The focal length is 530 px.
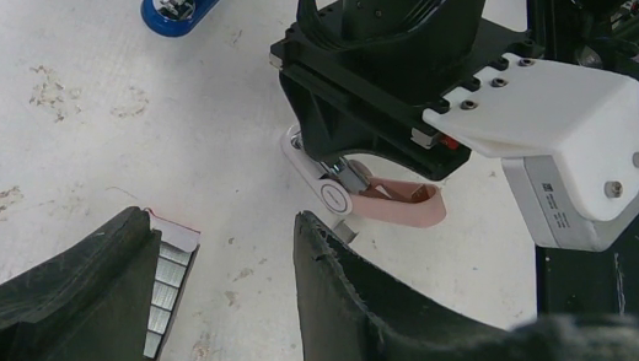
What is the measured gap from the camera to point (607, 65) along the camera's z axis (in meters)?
0.52

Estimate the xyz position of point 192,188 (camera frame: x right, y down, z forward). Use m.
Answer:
(-0.076, 0.005, 0.312)

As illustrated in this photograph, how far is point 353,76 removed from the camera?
225 mm

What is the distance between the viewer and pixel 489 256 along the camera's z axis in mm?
393

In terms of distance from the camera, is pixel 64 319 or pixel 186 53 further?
pixel 186 53

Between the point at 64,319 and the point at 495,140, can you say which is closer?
the point at 64,319

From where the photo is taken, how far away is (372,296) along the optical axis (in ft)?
0.29

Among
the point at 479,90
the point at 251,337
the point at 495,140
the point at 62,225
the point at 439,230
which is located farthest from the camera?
the point at 439,230

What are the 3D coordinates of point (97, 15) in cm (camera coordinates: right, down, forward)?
(-14.2, -10.6, 32.1)

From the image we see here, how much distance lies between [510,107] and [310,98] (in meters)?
0.11

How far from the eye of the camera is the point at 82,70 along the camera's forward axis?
0.30m

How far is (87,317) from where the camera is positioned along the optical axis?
82 millimetres

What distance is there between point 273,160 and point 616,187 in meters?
0.20

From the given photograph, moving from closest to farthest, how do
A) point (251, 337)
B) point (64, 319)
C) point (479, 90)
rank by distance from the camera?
1. point (64, 319)
2. point (479, 90)
3. point (251, 337)

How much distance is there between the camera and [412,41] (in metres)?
0.21

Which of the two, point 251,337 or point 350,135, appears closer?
point 350,135

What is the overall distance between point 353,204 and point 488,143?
0.14m

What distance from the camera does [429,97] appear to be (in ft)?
0.71

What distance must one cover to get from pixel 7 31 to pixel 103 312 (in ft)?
0.90

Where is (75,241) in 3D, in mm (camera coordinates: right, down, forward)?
(-132, 33, 273)

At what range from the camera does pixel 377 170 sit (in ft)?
1.22

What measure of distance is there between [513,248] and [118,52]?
0.30 meters

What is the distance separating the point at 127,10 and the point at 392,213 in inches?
8.33
